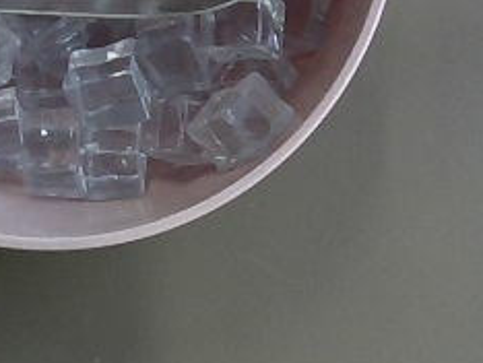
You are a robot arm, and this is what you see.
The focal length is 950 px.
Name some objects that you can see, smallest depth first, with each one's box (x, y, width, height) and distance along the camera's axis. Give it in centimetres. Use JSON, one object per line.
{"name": "clear ice cube", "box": [188, 72, 107, 97], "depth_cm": 31.2}
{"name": "clear ice cube", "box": [134, 19, 77, 78], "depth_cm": 31.4}
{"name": "clear ice cube", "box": [64, 39, 87, 89], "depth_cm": 31.8}
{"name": "clear ice cube", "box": [6, 16, 79, 85], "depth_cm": 32.0}
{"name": "clear ice cube", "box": [140, 95, 66, 72], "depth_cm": 32.4}
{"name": "clear ice cube", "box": [83, 126, 64, 74], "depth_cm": 32.9}
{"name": "clear ice cube", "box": [19, 99, 68, 99], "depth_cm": 32.9}

